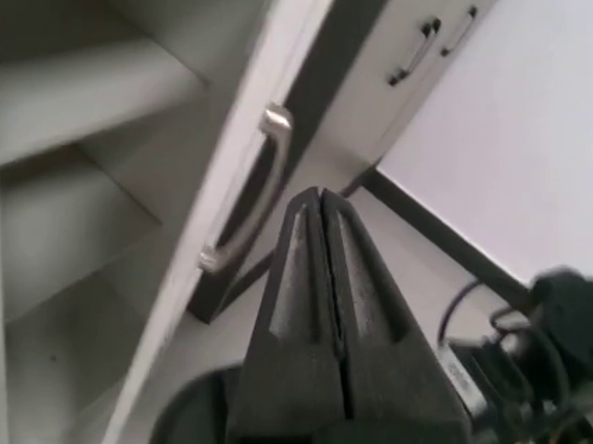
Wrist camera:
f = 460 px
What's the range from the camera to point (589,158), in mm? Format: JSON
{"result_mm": 1072}
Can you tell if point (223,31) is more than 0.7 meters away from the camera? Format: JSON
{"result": false}
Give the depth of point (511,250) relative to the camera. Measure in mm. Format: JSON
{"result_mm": 1270}
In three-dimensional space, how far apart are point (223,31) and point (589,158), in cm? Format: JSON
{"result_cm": 98.1}
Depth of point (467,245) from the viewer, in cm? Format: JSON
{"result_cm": 131.3}
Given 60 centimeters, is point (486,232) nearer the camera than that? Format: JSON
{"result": false}
